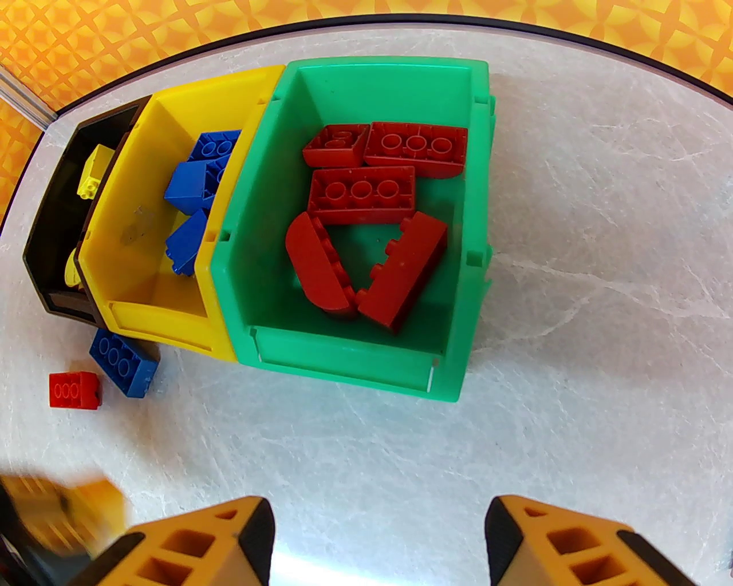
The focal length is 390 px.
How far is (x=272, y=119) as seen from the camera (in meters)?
0.182

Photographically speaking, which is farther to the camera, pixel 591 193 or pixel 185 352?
pixel 185 352

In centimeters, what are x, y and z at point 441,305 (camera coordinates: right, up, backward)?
(4.2, 0.4, -22.1)

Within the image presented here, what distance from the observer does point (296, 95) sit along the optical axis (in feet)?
0.645

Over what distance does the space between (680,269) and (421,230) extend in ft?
0.620

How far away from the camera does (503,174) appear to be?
23.5cm

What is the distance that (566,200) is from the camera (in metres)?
0.223

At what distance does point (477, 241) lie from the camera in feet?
0.486

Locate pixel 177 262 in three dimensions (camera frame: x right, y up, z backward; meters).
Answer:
(-0.135, 0.036, -0.246)

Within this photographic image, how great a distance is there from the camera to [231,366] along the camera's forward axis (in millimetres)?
241

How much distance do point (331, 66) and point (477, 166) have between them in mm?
109

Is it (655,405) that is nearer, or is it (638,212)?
(655,405)

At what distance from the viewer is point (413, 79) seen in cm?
18.7

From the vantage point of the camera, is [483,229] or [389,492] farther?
[389,492]

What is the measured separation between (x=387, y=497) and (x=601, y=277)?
0.612 ft

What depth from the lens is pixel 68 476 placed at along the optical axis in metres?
0.253

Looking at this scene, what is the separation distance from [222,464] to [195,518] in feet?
0.587
